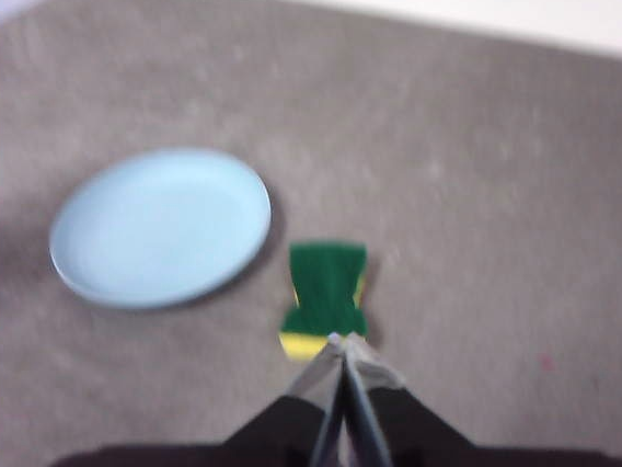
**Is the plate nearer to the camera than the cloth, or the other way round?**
the cloth

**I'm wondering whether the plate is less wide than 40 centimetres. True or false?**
true

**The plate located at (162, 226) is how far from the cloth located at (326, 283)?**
about 18.7 centimetres

